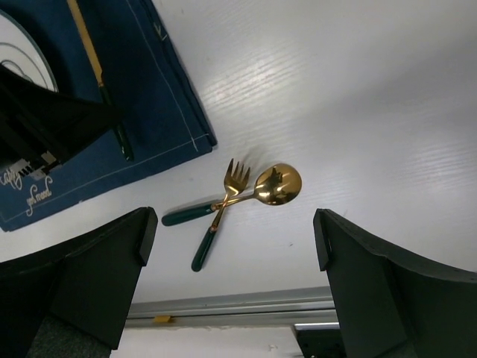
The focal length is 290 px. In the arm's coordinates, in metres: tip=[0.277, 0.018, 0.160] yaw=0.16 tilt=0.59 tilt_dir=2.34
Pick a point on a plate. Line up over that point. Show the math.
Plate: pixel (22, 56)
Spot straight below the gripper: (295, 140)
Error right in the image ≈ -0.325 m
Error up in the image ≈ 0.075 m
Image right, in the arm's axes = (cos(yaw), sin(yaw)) = (cos(0.16), sin(0.16)) = (0.987, 0.159)
Image up, in the arm's axes = (-sin(yaw), cos(yaw)) = (-0.159, 0.987)
Move = error right × image right + error up × image up = -0.325 × (0.987, 0.159) + 0.075 × (-0.159, 0.987) = (-0.333, 0.022) m
New position = tip + move = (0.277, 0.018) + (-0.333, 0.022) = (-0.056, 0.040) m
Length of the move = √((-0.333)² + 0.022²) = 0.334 m
Lined up before the move (within 0.02 m)? 0.334 ≥ 0.02, so no
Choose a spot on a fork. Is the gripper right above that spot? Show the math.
Fork: pixel (235, 182)
Spot straight below the gripper: (295, 140)
Error right in the image ≈ -0.058 m
Error up in the image ≈ -0.048 m
Image right, in the arm's axes = (cos(yaw), sin(yaw)) = (cos(0.16), sin(0.16)) = (0.987, 0.159)
Image up, in the arm's axes = (-sin(yaw), cos(yaw)) = (-0.159, 0.987)
Move = error right × image right + error up × image up = -0.058 × (0.987, 0.159) + (-0.048) × (-0.159, 0.987) = (-0.050, -0.057) m
New position = tip + move = (0.277, 0.018) + (-0.050, -0.057) = (0.227, -0.039) m
Length of the move = √((-0.050)² + (-0.057)²) = 0.076 m
Lined up (within 0.02 m)? 0.076 ≥ 0.02, so no
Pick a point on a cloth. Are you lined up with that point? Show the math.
Cloth: pixel (169, 132)
Spot straight below the gripper: (295, 140)
Error right in the image ≈ -0.136 m
Error up in the image ≈ -0.002 m
Image right, in the arm's axes = (cos(yaw), sin(yaw)) = (cos(0.16), sin(0.16)) = (0.987, 0.159)
Image up, in the arm's axes = (-sin(yaw), cos(yaw)) = (-0.159, 0.987)
Move = error right × image right + error up × image up = -0.136 × (0.987, 0.159) + (-0.002) × (-0.159, 0.987) = (-0.134, -0.024) m
New position = tip + move = (0.277, 0.018) + (-0.134, -0.024) = (0.143, -0.006) m
Length of the move = √((-0.134)² + (-0.024)²) = 0.136 m
Lined up (within 0.02 m)? 0.136 ≥ 0.02, so no
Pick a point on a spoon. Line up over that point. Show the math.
Spoon: pixel (279, 184)
Spot straight below the gripper: (295, 140)
Error right in the image ≈ -0.013 m
Error up in the image ≈ -0.045 m
Image right, in the arm's axes = (cos(yaw), sin(yaw)) = (cos(0.16), sin(0.16)) = (0.987, 0.159)
Image up, in the arm's axes = (-sin(yaw), cos(yaw)) = (-0.159, 0.987)
Move = error right × image right + error up × image up = -0.013 × (0.987, 0.159) + (-0.045) × (-0.159, 0.987) = (-0.006, -0.046) m
New position = tip + move = (0.277, 0.018) + (-0.006, -0.046) = (0.271, -0.028) m
Length of the move = √((-0.006)² + (-0.046)²) = 0.046 m
Lined up before the move (within 0.02 m)? 0.046 ≥ 0.02, so no
